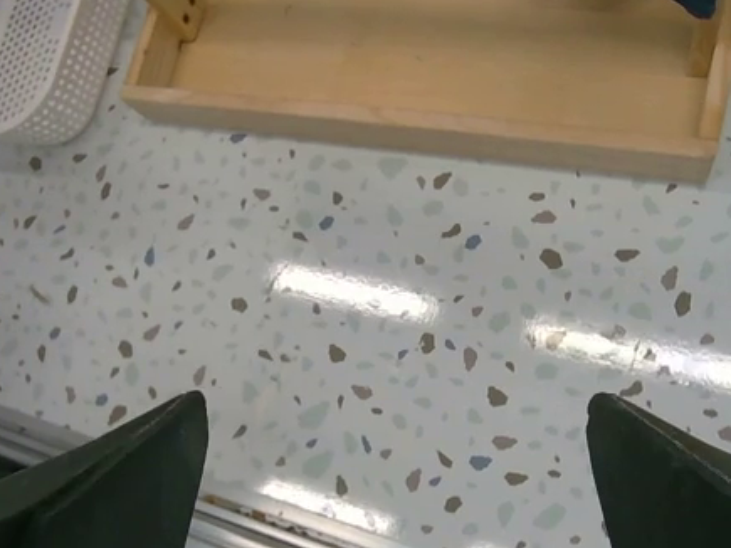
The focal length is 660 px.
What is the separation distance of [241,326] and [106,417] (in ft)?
0.570

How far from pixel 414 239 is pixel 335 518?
0.859 feet

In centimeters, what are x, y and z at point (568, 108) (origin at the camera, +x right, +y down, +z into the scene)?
(18.1, -14.7, 59.1)

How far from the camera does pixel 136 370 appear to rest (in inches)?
26.80

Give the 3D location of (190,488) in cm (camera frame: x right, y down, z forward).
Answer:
(-3.6, 4.5, 13.6)

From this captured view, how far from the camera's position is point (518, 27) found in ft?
2.059

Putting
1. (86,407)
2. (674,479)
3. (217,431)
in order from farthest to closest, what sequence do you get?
(86,407), (217,431), (674,479)

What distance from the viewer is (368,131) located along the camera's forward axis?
62.1cm

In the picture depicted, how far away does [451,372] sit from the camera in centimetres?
57.2

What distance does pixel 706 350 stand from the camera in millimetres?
508

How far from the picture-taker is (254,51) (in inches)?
28.47

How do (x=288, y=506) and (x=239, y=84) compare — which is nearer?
(x=288, y=506)

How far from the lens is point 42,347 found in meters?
0.729

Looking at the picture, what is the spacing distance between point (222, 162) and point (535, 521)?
468 millimetres

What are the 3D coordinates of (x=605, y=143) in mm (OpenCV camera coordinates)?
(192, -104, 526)

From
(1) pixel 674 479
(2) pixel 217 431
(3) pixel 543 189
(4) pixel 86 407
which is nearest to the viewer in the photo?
(1) pixel 674 479

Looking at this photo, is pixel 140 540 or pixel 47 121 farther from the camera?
pixel 47 121

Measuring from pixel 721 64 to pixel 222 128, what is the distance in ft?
1.550

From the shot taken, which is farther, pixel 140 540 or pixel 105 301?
pixel 105 301

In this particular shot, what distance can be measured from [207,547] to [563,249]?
1.390 feet

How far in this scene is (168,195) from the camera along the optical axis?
722 millimetres

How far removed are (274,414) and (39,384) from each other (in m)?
0.284

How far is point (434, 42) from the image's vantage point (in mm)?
653
